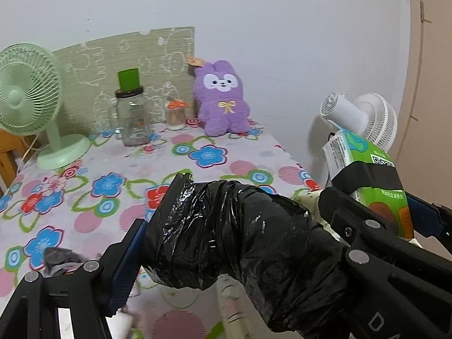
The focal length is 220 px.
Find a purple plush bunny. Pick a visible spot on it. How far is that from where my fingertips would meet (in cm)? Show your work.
Where the fingertips would meet: at (210, 222), depth ≈ 13.1 cm
Purple plush bunny: at (217, 88), depth ≈ 53.8 cm
Forward = object depth − fingertip depth = 53.8 − 13.1 = 40.7 cm
Right of the fingertips ≈ 1.8 cm
Down from the fingertips ≈ -22.9 cm
Straight-line distance = √(forward² + right² + down²) = √(40.7² + 1.8² + (-22.9)²) = 46.7 cm
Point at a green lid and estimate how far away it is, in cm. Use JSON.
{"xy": [129, 82], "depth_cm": 45.7}
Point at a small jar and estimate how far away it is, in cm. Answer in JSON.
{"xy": [175, 108], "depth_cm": 54.4}
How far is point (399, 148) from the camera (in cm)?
85.0
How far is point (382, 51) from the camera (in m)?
0.664
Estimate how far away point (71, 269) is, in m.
0.198
